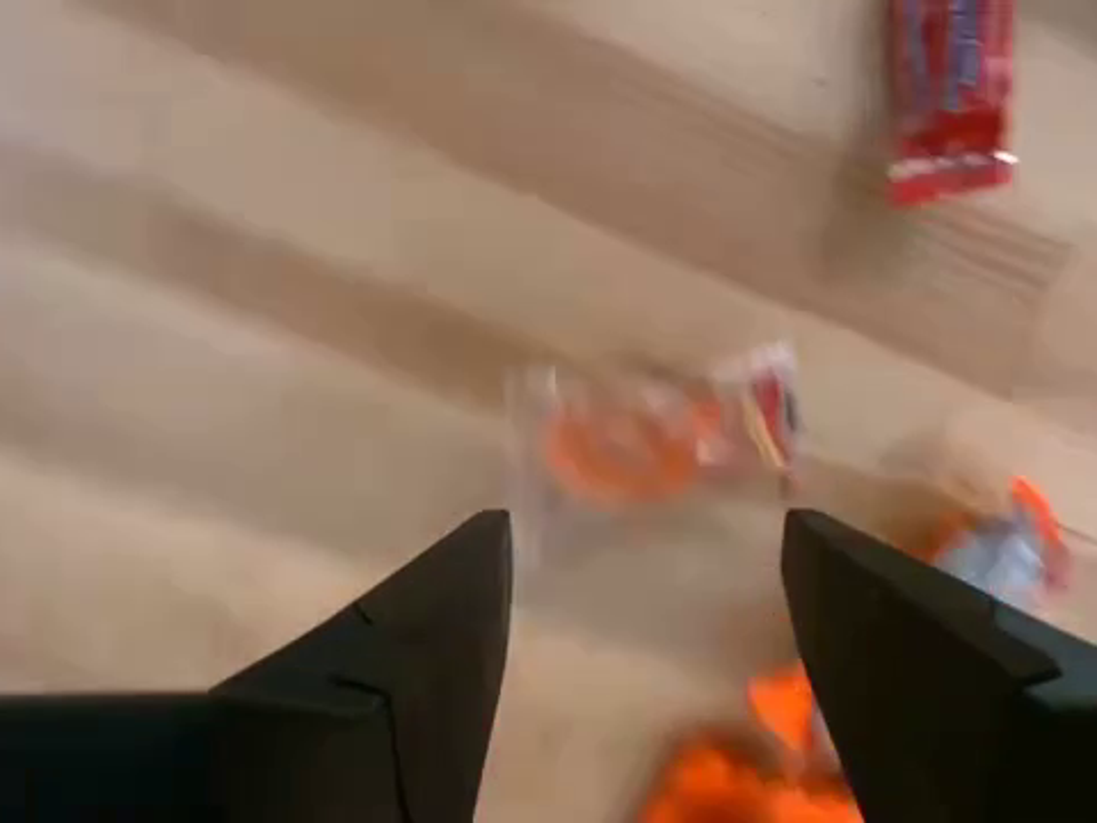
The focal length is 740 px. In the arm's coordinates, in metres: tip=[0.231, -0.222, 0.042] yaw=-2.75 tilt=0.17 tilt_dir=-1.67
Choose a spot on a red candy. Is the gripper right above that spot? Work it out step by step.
Red candy: pixel (967, 94)
Going straight down, the gripper lands at: (613, 442)
Error right in the picture ≈ 0.068 m
Error up in the picture ≈ 0.071 m
Picture right, in the arm's axes = (cos(yaw), sin(yaw)) = (cos(-2.75), sin(-2.75)) = (-0.924, -0.382)
Picture up, in the arm's axes = (-sin(yaw), cos(yaw)) = (0.382, -0.924)
Move = error right × picture right + error up × picture up = 0.068 × (-0.924, -0.382) + 0.071 × (0.382, -0.924) = (-0.036, -0.092) m
New position = tip + move = (0.231, -0.222) + (-0.036, -0.092) = (0.195, -0.314) m
Distance to move = √((-0.036)² + (-0.092)²) = 0.099 m
Lined up (within 0.02 m)? 0.099 ≥ 0.02, so no
